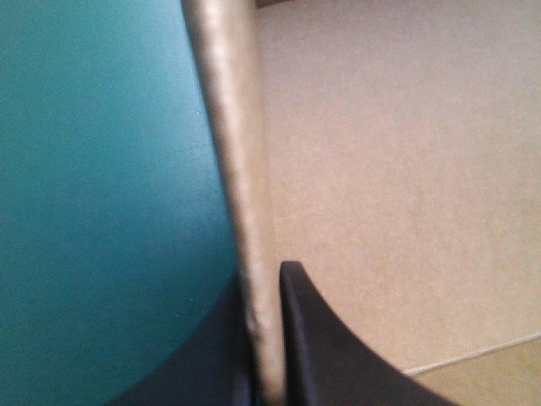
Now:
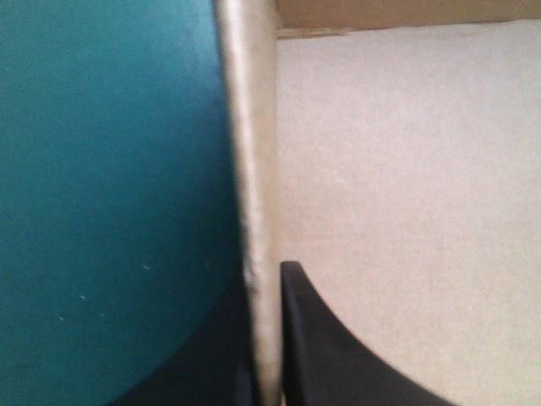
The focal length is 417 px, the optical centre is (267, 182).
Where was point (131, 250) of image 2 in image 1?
[224, 265]
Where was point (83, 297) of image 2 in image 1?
[195, 297]
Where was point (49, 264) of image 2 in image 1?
[176, 276]
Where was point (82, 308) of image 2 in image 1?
[194, 304]
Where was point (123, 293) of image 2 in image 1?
[219, 293]
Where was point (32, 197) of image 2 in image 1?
[169, 235]
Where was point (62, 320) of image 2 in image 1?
[181, 313]
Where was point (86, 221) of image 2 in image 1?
[198, 248]
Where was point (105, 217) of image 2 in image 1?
[209, 245]
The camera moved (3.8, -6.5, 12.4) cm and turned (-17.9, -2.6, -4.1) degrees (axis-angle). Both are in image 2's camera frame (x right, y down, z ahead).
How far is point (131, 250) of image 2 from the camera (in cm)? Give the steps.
Same point in image 1: (224, 265)
Lens distortion: small
Corrected for the turn = (224, 265) rotated by (17.9, 2.6, 4.1) degrees = (242, 131)
Parallax in y = 131 - 250 = -119 px
Pixels from centre = 131 - 182 = -51 px
Depth = (focal length * move down - pixels from centre * move ahead) / parallax = (417 * (-6.5) - (-51) * 12.4) / (-119) = (-2710.5 - (-632.4)) / (-119) = -2078.1 / (-119) = 17.5 cm
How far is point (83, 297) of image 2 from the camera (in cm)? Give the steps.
Same point in image 1: (195, 297)
Lens distortion: small
Corrected for the turn = (195, 297) rotated by (17.9, 2.6, 4.1) degrees = (213, 159)
Parallax in y = 159 - 297 = -138 px
Pixels from centre = 159 - 182 = -23 px
Depth = (focal length * move down - pixels from centre * move ahead) / parallax = (417 * (-6.5) - (-23) * 12.4) / (-138) = (-2710.5 - (-285.2)) / (-138) = -2425.3 / (-138) = 17.6 cm
